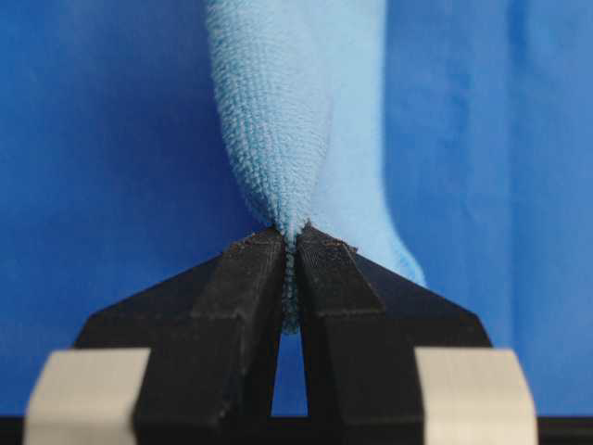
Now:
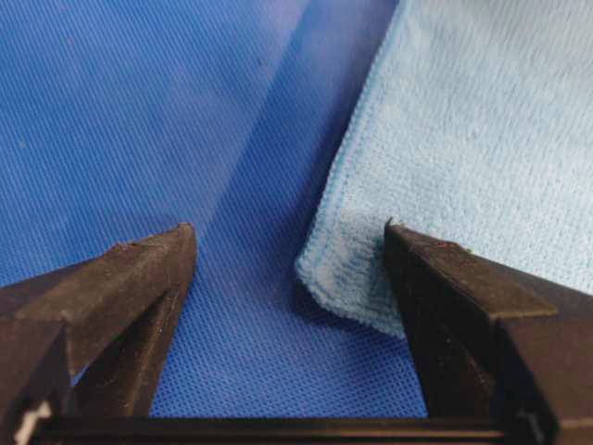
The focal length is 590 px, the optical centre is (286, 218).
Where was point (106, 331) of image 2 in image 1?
on the gripper
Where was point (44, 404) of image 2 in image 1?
on the gripper
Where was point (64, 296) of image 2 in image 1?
on the gripper
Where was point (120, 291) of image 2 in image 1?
on the gripper
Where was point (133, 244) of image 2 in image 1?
on the gripper
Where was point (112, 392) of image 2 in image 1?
on the gripper
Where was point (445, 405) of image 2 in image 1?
on the gripper
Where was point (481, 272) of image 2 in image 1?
on the gripper
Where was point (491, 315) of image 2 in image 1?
on the gripper
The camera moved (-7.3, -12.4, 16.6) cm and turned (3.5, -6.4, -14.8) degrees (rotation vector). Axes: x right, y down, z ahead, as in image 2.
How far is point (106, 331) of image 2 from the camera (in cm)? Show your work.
Same point in image 1: it moves with the camera, so can't triangulate
Depth ≈ 10.4 cm
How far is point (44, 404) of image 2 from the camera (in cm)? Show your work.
Same point in image 1: it moves with the camera, so can't triangulate
Depth ≈ 8.7 cm
